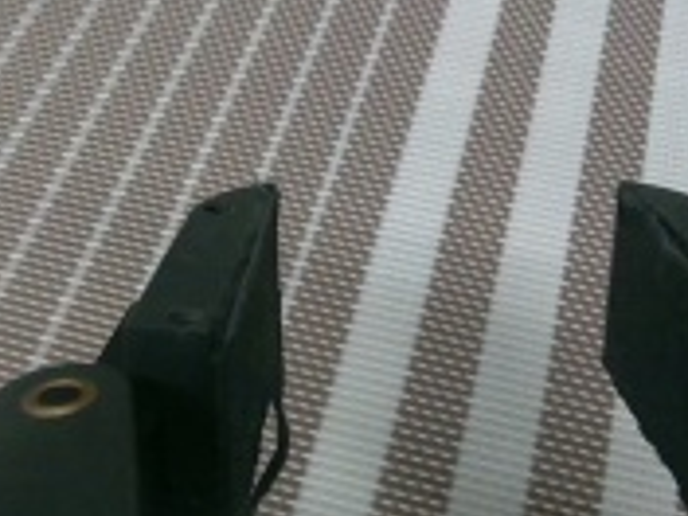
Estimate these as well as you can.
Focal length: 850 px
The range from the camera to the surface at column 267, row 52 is 17.8 centimeters.
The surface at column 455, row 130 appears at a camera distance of 16.6 centimeters.
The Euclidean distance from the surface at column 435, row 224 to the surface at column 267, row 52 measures 5.4 centimeters.
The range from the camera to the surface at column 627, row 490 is 13.3 centimeters.
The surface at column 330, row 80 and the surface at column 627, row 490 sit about 9.5 centimeters from each other.
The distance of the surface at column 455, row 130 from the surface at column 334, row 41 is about 3.4 centimeters.
